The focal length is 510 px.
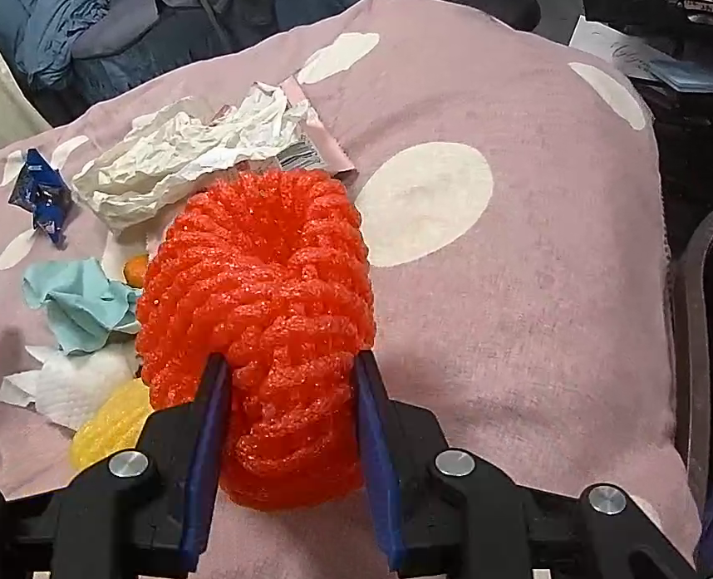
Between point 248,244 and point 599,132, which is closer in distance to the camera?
point 248,244

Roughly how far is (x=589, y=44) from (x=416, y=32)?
409mm

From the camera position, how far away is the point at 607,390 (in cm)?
16.0

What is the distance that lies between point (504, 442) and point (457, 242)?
8.6cm

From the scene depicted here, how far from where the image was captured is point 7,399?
0.240 m

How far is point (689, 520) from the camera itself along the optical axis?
0.451 ft

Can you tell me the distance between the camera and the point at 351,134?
26.5 centimetres

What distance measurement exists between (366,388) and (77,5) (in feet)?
7.107

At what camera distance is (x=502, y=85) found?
25.5 centimetres

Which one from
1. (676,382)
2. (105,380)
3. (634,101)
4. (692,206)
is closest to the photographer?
(676,382)

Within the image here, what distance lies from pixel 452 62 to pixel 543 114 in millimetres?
73

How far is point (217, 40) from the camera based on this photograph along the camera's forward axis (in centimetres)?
95.1

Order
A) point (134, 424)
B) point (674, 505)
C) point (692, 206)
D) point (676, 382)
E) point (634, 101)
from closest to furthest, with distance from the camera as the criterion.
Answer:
point (674, 505) < point (134, 424) < point (676, 382) < point (634, 101) < point (692, 206)

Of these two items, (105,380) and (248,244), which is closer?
(248,244)

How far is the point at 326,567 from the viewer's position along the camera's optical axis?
0.129 metres

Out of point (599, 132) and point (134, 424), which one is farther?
point (599, 132)

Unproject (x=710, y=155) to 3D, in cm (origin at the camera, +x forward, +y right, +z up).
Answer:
(55.7, 48.8, 16.4)

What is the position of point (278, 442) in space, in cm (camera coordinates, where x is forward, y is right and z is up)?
(10.6, -1.6, -3.3)

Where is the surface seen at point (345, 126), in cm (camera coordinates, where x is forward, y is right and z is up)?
(27.1, -0.5, 8.9)

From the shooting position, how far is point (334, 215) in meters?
0.140

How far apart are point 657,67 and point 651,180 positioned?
1.419 ft

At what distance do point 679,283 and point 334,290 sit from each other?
0.637ft

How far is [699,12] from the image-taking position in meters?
0.417
